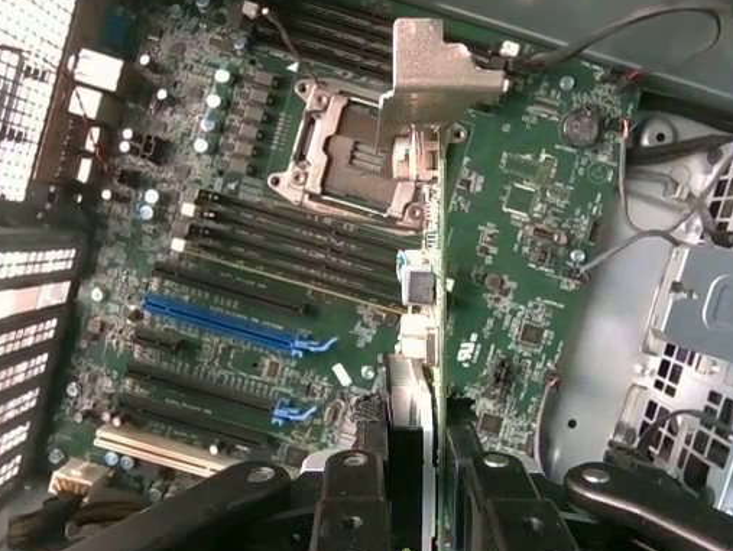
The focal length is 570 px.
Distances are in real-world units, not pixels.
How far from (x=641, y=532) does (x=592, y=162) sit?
272 millimetres

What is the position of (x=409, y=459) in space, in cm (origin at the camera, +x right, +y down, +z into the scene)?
(1.0, 4.3, 13.4)

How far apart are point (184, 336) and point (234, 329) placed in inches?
1.24

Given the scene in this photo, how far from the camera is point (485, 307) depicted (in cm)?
33.5

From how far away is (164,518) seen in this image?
0.091 meters

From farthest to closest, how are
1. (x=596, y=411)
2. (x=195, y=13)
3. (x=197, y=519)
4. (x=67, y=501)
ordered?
(x=596, y=411)
(x=195, y=13)
(x=67, y=501)
(x=197, y=519)

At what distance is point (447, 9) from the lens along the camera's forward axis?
31.4cm

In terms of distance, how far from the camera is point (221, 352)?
1.110ft

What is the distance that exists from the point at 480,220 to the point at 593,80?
0.105 m

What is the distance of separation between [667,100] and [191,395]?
33.6cm

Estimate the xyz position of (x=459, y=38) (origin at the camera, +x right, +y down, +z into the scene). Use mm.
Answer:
(53, -136, 319)

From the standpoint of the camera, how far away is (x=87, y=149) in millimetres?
316

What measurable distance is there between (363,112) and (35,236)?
183mm

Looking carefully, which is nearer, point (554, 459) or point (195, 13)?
point (195, 13)

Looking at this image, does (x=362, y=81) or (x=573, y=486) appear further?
(x=362, y=81)

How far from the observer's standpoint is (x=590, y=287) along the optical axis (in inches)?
13.71

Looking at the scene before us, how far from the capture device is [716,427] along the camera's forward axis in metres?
0.279

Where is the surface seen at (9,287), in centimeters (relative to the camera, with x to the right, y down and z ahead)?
(-16.9, 0.5, 27.2)

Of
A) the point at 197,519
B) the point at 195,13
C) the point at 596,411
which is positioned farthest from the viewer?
the point at 596,411

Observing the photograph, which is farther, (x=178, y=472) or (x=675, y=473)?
(x=178, y=472)

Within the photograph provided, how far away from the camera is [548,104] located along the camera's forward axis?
0.325 m

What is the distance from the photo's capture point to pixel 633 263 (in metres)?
0.346

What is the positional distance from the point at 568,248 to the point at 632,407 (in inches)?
4.41
